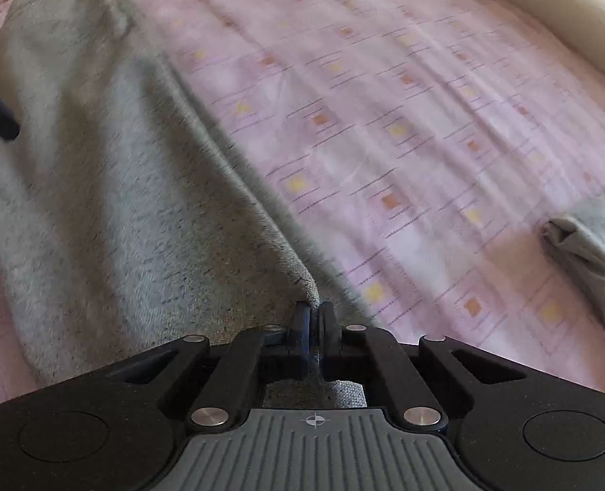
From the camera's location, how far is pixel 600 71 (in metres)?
0.301

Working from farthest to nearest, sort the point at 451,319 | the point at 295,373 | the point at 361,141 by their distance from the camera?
the point at 361,141 > the point at 451,319 > the point at 295,373

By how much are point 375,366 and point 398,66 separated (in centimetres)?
28.0

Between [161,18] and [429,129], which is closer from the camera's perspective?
[429,129]

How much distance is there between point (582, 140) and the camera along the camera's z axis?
0.828 ft

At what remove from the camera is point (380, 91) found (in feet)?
0.863

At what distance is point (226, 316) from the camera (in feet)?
0.496

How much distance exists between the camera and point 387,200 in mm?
220

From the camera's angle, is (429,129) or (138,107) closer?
(138,107)

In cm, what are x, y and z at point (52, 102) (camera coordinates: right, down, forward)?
(-19.4, -10.7, 21.2)

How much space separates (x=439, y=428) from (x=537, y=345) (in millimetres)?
174

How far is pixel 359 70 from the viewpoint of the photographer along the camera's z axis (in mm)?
274

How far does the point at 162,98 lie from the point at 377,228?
16.0 cm

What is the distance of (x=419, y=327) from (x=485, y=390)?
0.129m

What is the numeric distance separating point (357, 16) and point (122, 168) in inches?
11.08

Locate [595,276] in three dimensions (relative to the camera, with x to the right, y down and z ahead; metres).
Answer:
(0.195, 0.024, 0.181)

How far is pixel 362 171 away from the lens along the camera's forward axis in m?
0.229

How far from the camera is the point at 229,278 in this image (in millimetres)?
157

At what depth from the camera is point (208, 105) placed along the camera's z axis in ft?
0.823

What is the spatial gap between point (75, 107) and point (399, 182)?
0.771 feet

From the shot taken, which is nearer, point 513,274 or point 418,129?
point 513,274

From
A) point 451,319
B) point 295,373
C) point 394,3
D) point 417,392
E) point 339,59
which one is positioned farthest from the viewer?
point 394,3

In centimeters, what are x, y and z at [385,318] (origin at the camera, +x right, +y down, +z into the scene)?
(4.5, 4.0, 18.8)
